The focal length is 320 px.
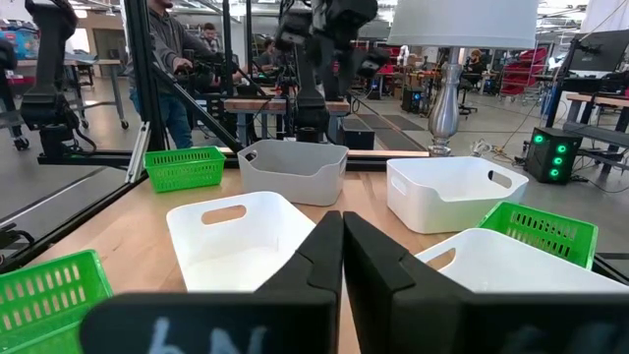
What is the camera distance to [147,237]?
0.47 m

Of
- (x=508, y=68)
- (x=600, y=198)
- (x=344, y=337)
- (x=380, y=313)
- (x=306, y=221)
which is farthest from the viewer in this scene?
(x=508, y=68)

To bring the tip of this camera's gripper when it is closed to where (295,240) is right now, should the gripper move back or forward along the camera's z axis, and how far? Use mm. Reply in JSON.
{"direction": "forward", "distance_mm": 291}

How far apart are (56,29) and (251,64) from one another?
4.791ft

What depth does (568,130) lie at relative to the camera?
118.12 inches

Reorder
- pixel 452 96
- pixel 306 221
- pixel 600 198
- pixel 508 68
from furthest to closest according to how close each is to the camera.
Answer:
1. pixel 508 68
2. pixel 600 198
3. pixel 452 96
4. pixel 306 221

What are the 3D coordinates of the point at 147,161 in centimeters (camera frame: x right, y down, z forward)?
(-32.4, -3.0, 60.9)

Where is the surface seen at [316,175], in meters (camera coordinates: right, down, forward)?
(0.002, -0.003, 0.554)

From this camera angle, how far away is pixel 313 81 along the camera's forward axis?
723mm

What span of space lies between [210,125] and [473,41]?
0.56 m

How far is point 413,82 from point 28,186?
4.26m

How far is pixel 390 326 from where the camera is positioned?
0.207ft

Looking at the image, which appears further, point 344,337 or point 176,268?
point 176,268

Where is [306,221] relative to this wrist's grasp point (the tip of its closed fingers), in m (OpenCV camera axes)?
(-0.022, 0.033, 0.260)

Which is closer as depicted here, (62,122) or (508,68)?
(62,122)

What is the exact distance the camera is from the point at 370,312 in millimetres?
76

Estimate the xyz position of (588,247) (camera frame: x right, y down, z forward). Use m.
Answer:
(0.313, 0.080, 0.361)

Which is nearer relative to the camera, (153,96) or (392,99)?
(153,96)

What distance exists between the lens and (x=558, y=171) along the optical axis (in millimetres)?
3065

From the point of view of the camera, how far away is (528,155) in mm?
3315

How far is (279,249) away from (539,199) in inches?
117.44

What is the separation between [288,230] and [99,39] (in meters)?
4.68

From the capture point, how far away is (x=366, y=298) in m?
0.08

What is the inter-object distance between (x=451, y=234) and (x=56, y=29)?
0.92 meters

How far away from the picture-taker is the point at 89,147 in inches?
33.78

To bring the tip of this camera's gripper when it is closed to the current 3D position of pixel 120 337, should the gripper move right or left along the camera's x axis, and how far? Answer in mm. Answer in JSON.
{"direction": "left", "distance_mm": 32}

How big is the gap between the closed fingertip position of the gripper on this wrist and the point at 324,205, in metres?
0.47
